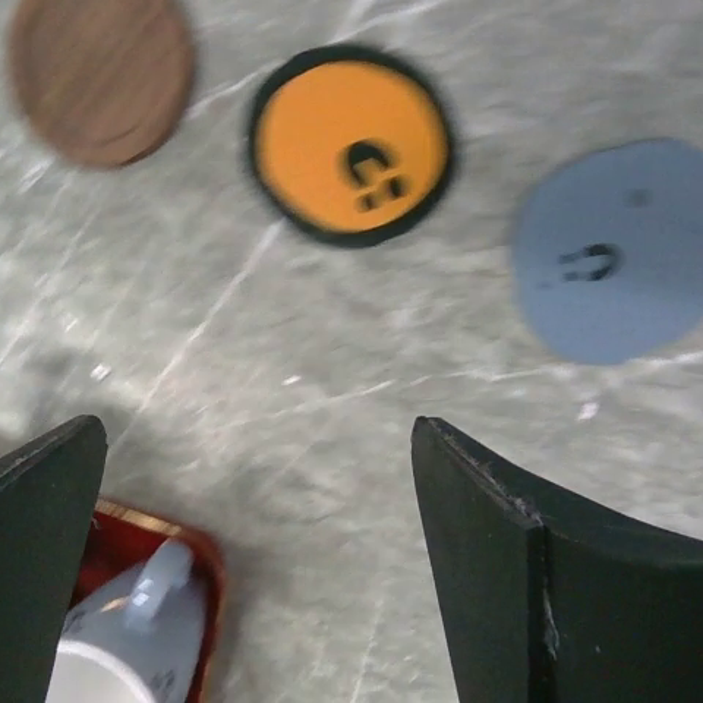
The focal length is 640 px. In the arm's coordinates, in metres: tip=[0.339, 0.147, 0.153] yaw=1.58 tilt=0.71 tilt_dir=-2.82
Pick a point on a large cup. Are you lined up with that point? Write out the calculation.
Large cup: at (134, 630)
Where the gripper would land if lowered straight down: (351, 327)
Error right in the picture ≈ -0.076 m
Error up in the picture ≈ -0.118 m
Picture right, in the arm's axes = (cos(yaw), sin(yaw)) = (cos(1.58), sin(1.58)) = (-0.009, 1.000)
Picture up, in the arm's axes = (-sin(yaw), cos(yaw)) = (-1.000, -0.009)
Move = error right × picture right + error up × picture up = -0.076 × (-0.009, 1.000) + (-0.118) × (-1.000, -0.009) = (0.119, -0.075) m
New position = tip + move = (0.339, 0.147) + (0.119, -0.075) = (0.458, 0.072) m
Distance to move = √(0.119² + (-0.075)²) = 0.141 m
Lined up (within 0.02 m)? 0.141 ≥ 0.02, so no
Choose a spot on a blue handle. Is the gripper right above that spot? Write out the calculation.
Blue handle: at (163, 577)
Where the gripper would land if lowered straight down: (351, 327)
Error right in the picture ≈ -0.065 m
Error up in the picture ≈ -0.096 m
Picture right, in the arm's axes = (cos(yaw), sin(yaw)) = (cos(1.58), sin(1.58)) = (-0.009, 1.000)
Picture up, in the arm's axes = (-sin(yaw), cos(yaw)) = (-1.000, -0.009)
Move = error right × picture right + error up × picture up = -0.065 × (-0.009, 1.000) + (-0.096) × (-1.000, -0.009) = (0.097, -0.064) m
New position = tip + move = (0.339, 0.147) + (0.097, -0.064) = (0.436, 0.083) m
Distance to move = √(0.097² + (-0.064)²) = 0.116 m
Lined up (within 0.02 m)? 0.116 ≥ 0.02, so no
